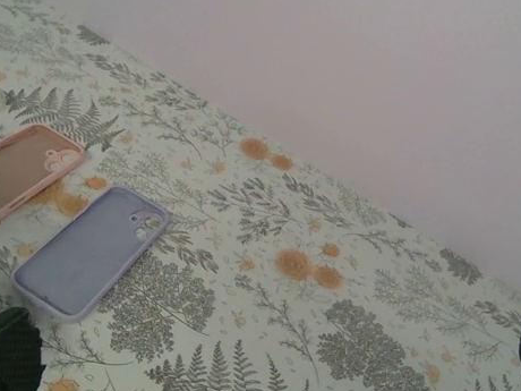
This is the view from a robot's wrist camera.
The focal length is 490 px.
**Question:** How much do the fingers need to go left or right to get in line with the phone case @ (84, 258), in centimetres? Roughly is fine. Use a full sentence.
**Answer:** The left/right displacement of the phone case @ (84, 258) relative to the tool tip is 19 cm to the left.

